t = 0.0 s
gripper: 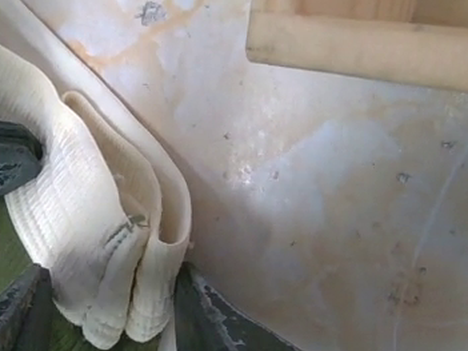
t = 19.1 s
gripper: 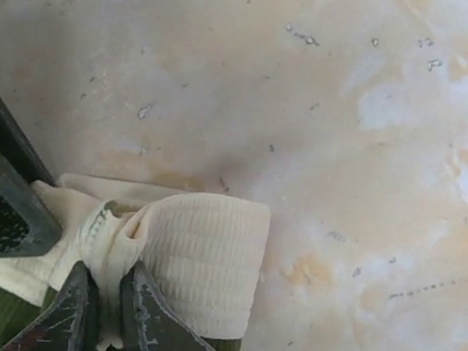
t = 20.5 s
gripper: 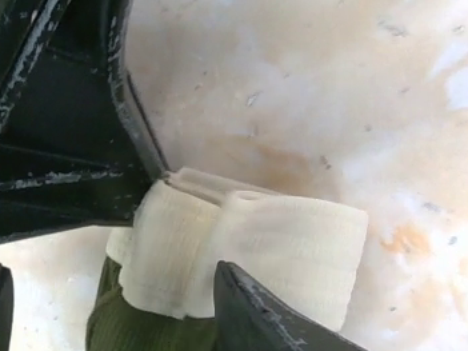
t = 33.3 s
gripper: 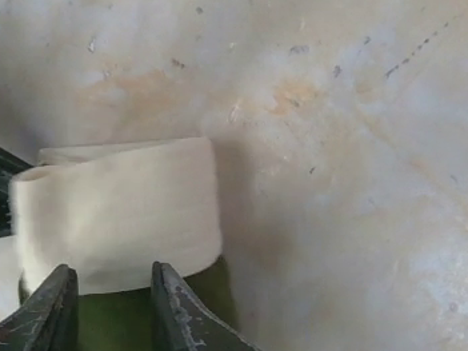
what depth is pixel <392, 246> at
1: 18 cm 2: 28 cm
1: 18 cm

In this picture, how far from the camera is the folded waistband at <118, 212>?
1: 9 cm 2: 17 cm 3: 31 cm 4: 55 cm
2: 17 cm

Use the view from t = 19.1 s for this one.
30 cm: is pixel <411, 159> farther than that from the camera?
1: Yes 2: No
2: No

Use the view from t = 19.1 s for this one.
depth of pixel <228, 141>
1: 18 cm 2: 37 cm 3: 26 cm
1: 18 cm

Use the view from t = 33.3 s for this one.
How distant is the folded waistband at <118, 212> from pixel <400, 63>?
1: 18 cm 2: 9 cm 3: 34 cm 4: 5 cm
2: 9 cm

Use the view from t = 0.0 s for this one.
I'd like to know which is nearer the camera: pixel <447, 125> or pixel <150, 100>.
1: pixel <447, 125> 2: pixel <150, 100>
1: pixel <447, 125>

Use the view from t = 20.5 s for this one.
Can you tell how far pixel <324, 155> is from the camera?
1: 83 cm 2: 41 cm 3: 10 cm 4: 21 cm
4: 21 cm

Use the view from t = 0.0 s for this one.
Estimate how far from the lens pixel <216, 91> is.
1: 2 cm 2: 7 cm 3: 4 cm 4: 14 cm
4: 14 cm

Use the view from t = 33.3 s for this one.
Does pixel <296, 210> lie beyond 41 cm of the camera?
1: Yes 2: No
2: No

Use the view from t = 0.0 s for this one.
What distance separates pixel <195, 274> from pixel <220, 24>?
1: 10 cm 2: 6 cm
2: 6 cm

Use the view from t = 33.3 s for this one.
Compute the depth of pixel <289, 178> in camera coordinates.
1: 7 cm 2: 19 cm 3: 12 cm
2: 19 cm

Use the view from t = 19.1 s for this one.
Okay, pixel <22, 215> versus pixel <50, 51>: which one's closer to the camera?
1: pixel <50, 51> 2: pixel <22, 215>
2: pixel <22, 215>

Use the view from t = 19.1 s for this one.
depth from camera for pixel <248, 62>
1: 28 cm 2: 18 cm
2: 18 cm

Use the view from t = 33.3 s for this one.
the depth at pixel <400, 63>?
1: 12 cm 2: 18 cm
2: 18 cm

